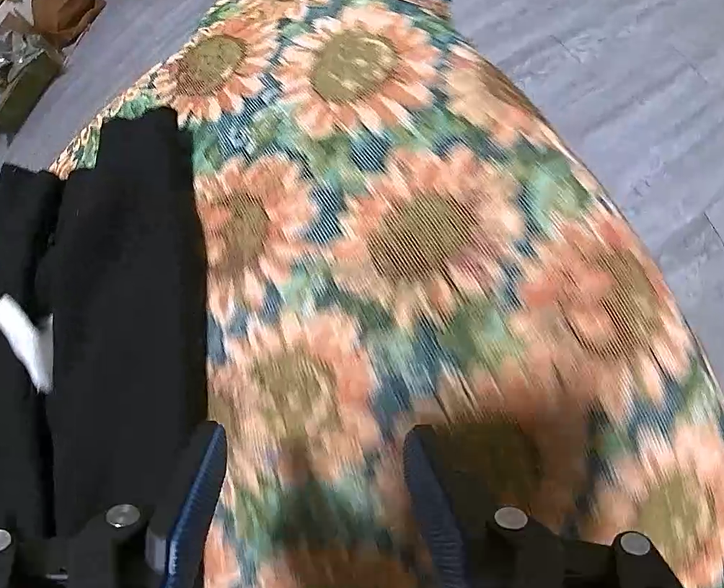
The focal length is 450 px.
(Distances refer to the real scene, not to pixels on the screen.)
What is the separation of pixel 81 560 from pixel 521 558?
81 millimetres

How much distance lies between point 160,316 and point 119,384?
38 mm

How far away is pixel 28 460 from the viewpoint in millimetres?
176

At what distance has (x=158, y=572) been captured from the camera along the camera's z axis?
0.068 meters

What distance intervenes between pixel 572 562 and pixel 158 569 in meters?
0.082

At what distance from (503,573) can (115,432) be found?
17.3 cm

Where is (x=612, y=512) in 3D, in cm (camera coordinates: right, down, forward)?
(8.6, 7.0, 11.7)

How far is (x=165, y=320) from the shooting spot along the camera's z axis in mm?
178

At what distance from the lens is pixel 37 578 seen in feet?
0.182

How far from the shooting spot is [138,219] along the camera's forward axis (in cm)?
19.3

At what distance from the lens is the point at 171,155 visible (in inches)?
8.01

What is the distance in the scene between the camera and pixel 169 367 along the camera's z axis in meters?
0.173

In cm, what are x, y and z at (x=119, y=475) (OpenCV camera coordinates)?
(-10.9, 8.4, 16.9)

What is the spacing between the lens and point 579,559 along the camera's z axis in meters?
0.068

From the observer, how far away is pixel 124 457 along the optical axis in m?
0.167

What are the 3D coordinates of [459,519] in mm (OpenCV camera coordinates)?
(20, 43, 76)
